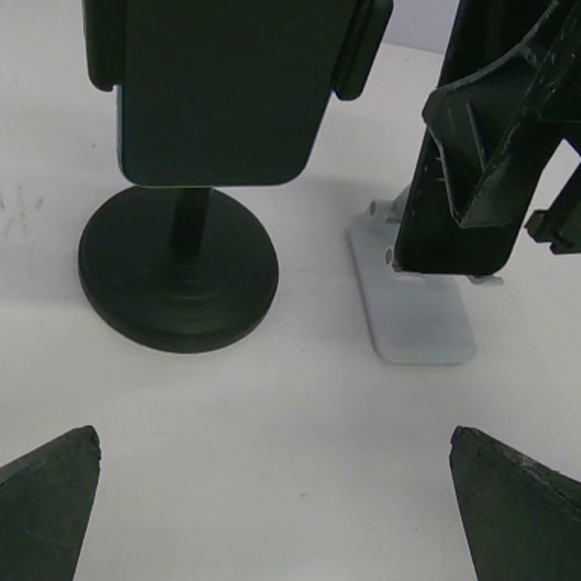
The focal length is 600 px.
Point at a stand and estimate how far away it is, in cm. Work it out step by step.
Pixel: (177, 264)
Edge pixels: (79, 270), (277, 270)
Apparent span = 277 - 79 = 198 px
Real span ≈ 10.9 cm
Distance from the camera = focal length × real span / apparent span = 600 × 10.9 / 198 = 33.0 cm
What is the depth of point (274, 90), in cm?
19.2
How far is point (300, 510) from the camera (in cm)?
29.3
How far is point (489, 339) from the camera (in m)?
0.377
